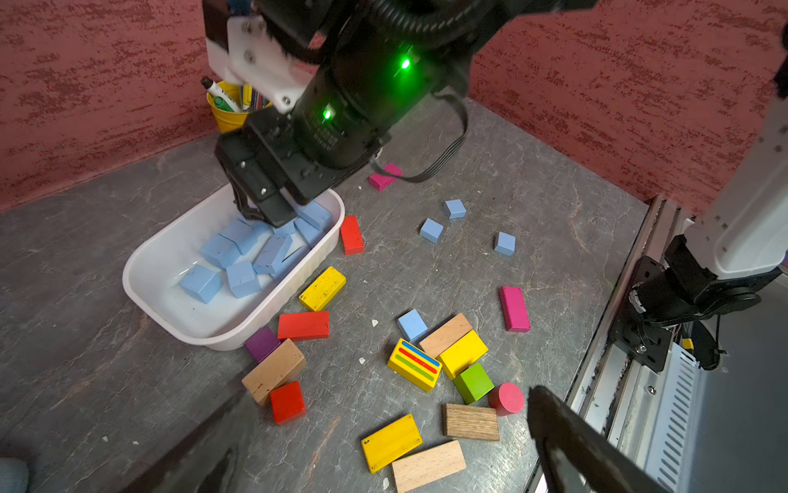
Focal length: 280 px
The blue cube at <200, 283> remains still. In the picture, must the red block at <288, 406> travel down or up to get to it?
up
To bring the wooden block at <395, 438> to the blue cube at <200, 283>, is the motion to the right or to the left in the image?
left
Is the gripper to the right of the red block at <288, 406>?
Yep
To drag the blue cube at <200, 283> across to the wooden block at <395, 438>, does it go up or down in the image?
down
